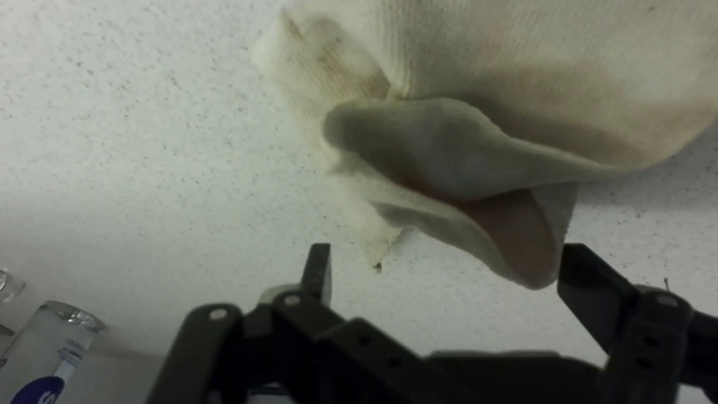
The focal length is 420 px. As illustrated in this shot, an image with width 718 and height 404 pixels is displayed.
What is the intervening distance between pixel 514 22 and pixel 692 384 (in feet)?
0.39

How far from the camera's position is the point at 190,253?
343 millimetres

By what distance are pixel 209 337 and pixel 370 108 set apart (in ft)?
0.30

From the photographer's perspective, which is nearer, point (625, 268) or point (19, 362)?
point (625, 268)

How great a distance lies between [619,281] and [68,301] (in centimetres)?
57.7

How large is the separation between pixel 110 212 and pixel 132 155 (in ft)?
0.28

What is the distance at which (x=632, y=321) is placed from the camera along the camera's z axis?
0.323ft

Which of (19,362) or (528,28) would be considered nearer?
(528,28)

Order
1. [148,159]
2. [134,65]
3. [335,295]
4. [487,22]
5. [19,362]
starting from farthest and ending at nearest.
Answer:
1. [19,362]
2. [335,295]
3. [148,159]
4. [134,65]
5. [487,22]

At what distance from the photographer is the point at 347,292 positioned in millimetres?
335

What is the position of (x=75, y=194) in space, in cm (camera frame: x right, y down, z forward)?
(-20.6, -0.6, 31.0)

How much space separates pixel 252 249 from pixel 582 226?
0.22 meters

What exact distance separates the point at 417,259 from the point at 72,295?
42.7cm

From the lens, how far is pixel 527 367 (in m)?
0.09

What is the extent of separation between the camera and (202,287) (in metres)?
0.39

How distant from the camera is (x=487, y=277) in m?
0.27

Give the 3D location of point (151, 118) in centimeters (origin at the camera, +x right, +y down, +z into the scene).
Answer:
(-11.2, -4.5, 23.0)

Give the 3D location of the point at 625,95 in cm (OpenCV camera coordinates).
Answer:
(9.2, -3.7, 14.6)

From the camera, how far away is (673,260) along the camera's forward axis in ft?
0.72

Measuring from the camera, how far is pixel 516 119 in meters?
0.16

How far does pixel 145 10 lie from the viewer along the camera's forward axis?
180 millimetres

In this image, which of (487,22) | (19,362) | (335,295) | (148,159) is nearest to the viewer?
(487,22)

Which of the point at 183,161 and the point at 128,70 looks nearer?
the point at 128,70
